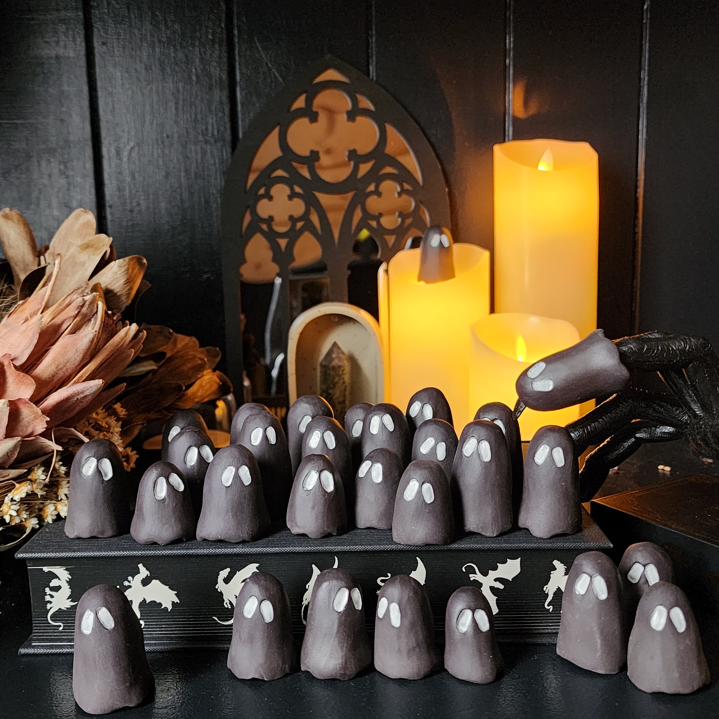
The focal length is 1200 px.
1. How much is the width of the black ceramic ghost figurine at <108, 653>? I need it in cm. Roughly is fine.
3 centimeters.
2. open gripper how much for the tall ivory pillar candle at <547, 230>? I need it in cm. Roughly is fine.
7 centimeters.
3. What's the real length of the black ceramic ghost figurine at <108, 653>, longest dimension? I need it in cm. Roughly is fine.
6 centimeters.
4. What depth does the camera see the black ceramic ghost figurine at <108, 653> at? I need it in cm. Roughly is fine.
52 centimeters.
